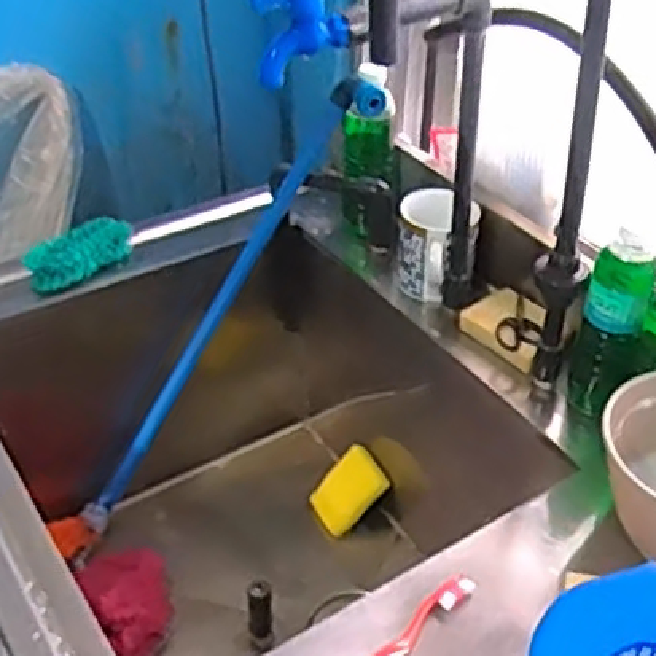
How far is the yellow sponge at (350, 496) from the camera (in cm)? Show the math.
Edges: (376, 460), (319, 521)
Real size ≈ 11.1 cm
Size in pixels = √((376 − 319)² + (521 − 460)²) = 83 px
Focal length ≈ 900 px
Distance = focal length × real size ÷ size in pixels = 900 × 11.1 ÷ 83 = 120.4 cm
